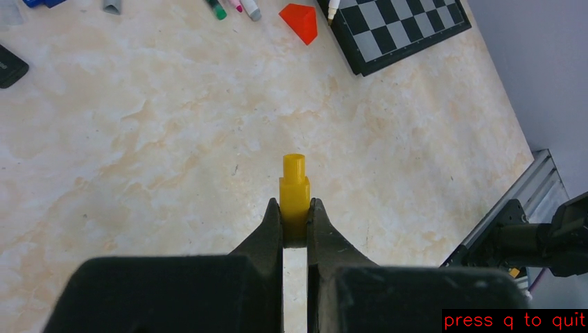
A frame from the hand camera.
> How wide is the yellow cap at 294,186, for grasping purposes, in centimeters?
About 1.3 cm across.
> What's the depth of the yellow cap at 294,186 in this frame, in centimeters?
Looks like 12.3 cm.
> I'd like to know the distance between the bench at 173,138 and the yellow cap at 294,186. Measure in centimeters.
Around 17.4 cm.
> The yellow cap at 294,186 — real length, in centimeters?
I'd put the yellow cap at 294,186 at 3.9 cm.
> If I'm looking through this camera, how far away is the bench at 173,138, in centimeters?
Depth: 25.8 cm.
